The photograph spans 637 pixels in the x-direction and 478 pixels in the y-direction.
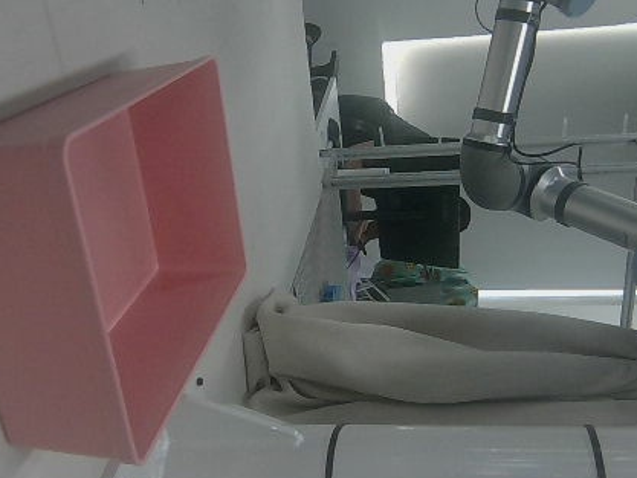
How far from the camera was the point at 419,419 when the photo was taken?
107.4 centimetres

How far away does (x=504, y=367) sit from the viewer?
3.546 feet

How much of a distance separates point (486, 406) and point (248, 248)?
45.5 centimetres

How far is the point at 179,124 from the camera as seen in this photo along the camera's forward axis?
71.7cm

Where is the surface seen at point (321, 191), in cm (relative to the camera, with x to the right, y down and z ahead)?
(0.8, -13.1, 193.4)

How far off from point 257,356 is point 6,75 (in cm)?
68.9

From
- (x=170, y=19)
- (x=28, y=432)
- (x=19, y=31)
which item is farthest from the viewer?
(x=170, y=19)

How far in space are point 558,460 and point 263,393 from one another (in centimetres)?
53.2

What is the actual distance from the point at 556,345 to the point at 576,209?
1.030 ft

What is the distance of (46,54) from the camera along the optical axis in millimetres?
577

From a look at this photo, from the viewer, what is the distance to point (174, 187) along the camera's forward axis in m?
0.747

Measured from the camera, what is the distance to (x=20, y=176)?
16.41 inches

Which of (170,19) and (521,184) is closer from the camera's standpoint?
(170,19)

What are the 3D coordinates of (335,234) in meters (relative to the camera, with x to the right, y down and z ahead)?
(0.051, -0.014, 2.126)

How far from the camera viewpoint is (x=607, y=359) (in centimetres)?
111.1

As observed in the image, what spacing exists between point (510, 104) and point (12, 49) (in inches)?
39.33

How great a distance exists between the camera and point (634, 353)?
44.14 inches

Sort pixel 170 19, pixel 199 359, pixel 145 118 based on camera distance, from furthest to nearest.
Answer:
pixel 170 19, pixel 145 118, pixel 199 359

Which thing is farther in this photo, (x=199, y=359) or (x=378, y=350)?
(x=378, y=350)

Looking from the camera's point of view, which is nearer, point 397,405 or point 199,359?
point 199,359

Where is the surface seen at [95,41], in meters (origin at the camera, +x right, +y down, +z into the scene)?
(-0.209, -0.185, 0.659)

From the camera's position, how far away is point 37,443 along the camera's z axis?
1.651 ft

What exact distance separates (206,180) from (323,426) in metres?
0.294
